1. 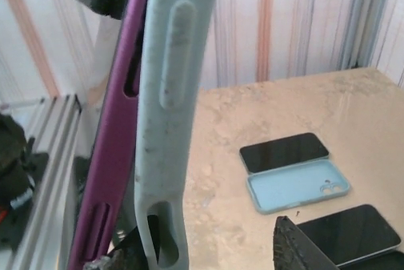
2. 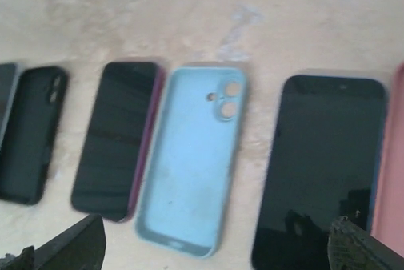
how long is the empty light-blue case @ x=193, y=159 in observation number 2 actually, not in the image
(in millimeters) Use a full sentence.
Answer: Judging from the image, the empty light-blue case @ x=193, y=159 in observation number 2 is about 153 millimetres long.
